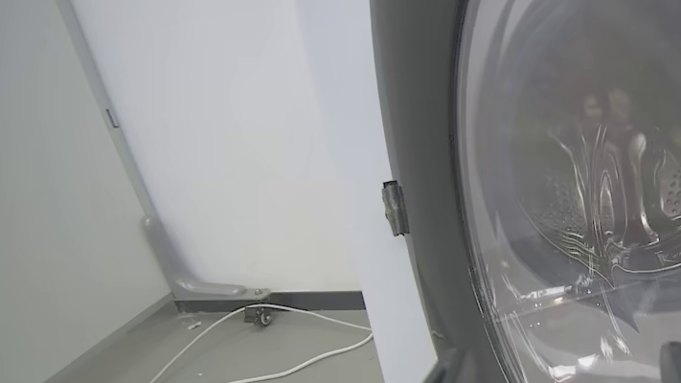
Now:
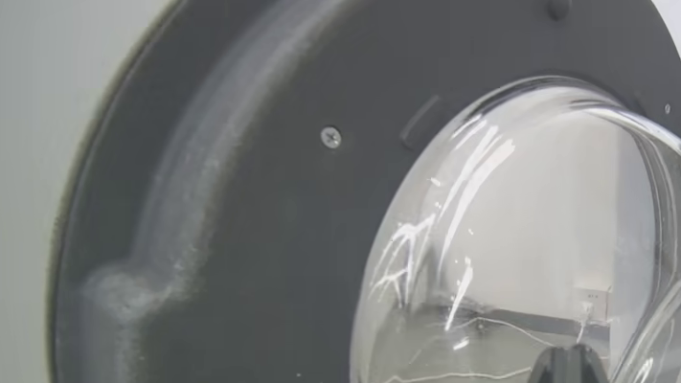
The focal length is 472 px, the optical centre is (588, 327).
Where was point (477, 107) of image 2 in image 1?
out of view
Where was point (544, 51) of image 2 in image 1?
out of view
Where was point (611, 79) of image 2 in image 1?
out of view
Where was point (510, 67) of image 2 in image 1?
out of view
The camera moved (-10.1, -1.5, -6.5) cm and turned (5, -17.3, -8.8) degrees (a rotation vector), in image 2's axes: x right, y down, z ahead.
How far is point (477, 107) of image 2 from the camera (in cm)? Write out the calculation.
In image 1: out of view, so can't triangulate
Depth ≈ 20.8 cm
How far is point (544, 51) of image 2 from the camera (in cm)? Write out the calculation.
In image 1: out of view, so can't triangulate
Depth ≈ 23.9 cm
